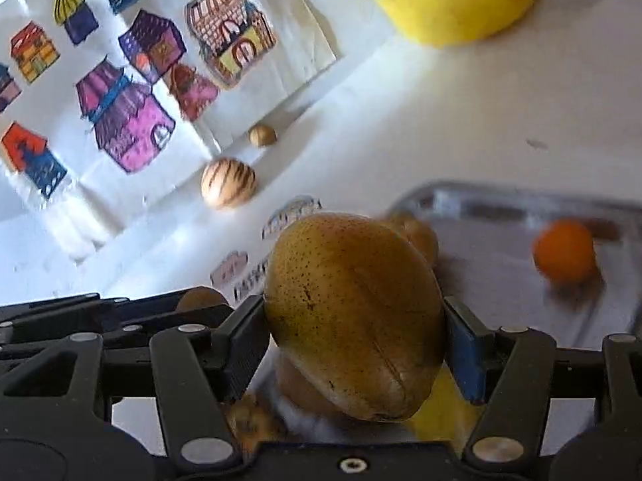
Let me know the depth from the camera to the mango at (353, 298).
11.4 cm
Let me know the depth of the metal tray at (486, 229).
29.7 cm
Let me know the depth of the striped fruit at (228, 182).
44.2 cm
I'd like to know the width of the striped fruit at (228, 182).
5.2 cm
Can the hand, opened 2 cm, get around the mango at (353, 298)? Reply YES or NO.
NO
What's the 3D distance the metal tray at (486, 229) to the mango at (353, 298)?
20.0 cm
